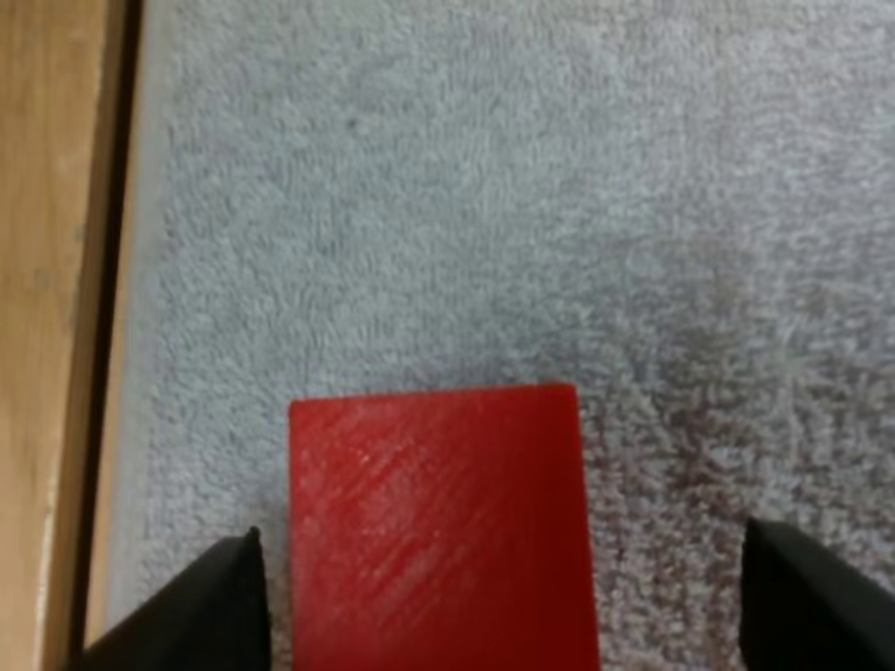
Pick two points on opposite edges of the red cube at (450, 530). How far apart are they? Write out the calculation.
Actual span ≈ 3.9 cm
Opposite edges: (289, 534), (588, 527)
Apparent span = √((588 - 289)² + (534 - 527)²) = 299 px
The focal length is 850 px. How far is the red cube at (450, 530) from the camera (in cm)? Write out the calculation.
Distance = focal length · actual span / apparent span = 850 · 3.9 / 299 = 11.1 cm
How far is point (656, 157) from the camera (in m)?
0.159
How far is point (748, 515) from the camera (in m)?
0.147
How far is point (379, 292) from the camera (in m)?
0.158
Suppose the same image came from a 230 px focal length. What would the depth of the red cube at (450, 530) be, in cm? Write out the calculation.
Distance = focal length · actual span / apparent span = 230 · 3.9 / 299 = 3.0 cm
